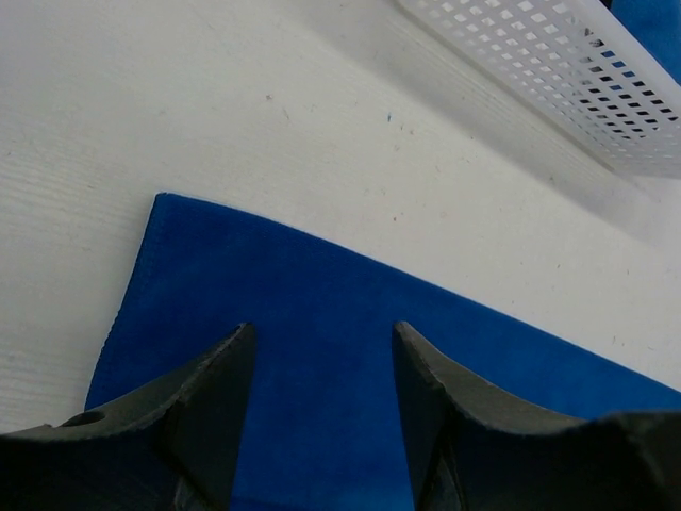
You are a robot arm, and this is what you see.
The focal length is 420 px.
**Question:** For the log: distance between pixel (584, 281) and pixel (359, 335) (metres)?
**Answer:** 0.223 metres

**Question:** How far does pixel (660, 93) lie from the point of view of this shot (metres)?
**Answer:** 0.220 metres

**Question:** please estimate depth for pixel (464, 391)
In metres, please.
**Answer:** 0.085 metres

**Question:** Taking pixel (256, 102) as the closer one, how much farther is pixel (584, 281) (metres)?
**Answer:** 0.129 metres

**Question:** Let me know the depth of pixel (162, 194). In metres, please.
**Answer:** 0.190 metres

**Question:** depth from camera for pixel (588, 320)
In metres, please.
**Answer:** 0.349 metres

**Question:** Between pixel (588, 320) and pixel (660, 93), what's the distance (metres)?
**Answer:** 0.195 metres

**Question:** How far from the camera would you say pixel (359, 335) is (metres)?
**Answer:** 0.241 metres

